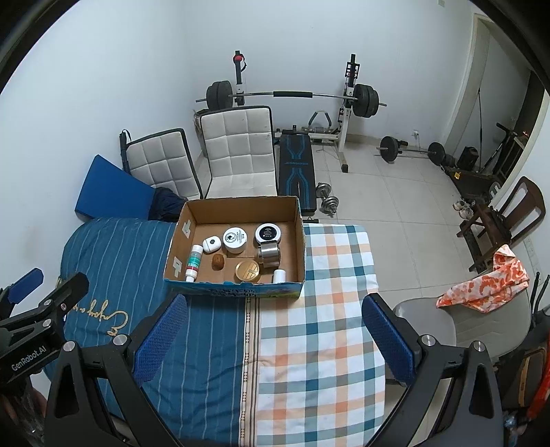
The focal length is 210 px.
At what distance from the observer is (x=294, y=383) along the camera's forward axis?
39.3cm

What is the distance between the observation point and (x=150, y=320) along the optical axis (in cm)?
7.8

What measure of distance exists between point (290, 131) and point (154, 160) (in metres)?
1.399

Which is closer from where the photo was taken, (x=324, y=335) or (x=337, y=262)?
(x=324, y=335)

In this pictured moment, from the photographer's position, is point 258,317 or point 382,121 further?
point 382,121

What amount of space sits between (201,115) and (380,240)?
1422 mm

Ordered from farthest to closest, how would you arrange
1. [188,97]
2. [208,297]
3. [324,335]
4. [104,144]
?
[188,97] → [104,144] → [208,297] → [324,335]

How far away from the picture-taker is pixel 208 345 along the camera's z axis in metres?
0.448

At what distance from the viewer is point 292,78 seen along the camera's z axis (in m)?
1.562

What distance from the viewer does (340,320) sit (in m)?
0.475

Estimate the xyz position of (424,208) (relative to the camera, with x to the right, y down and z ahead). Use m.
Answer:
(1.395, -0.230, 1.590)

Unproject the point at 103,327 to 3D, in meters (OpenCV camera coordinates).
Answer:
(-0.519, 0.288, 0.445)

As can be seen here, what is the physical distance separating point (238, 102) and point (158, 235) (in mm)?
1519

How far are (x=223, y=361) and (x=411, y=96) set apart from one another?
260.0 centimetres

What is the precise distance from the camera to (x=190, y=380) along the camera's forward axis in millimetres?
393

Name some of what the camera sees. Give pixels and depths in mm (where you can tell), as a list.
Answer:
- checked cover (320, 344): 445 mm
- orange patterned cloth (488, 285)
- grey stool (426, 323): 675 mm
- blue striped cover (213, 347): 446 mm

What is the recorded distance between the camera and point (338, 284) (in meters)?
0.530

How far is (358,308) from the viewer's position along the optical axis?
48.9 cm
